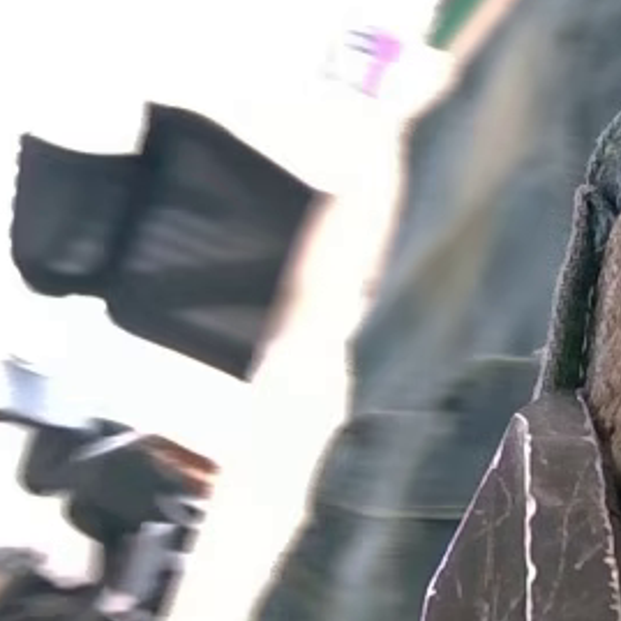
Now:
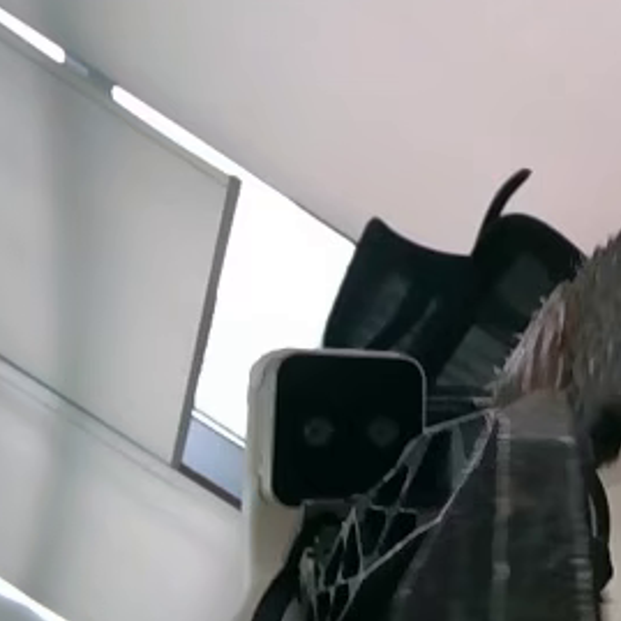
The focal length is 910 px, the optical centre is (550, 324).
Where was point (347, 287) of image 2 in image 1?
[20, 203]
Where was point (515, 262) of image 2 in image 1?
[178, 147]
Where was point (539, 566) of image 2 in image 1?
on the gripper
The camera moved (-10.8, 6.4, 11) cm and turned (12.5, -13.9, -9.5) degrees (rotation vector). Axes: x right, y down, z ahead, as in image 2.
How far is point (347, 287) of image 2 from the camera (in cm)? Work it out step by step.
In image 1: (20, 203)
Lens distortion: too large to triangulate
Depth by eye ≈ 110.4 cm
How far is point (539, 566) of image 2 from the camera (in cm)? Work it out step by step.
In image 1: it moves with the camera, so can't triangulate
Depth by eye ≈ 6.7 cm
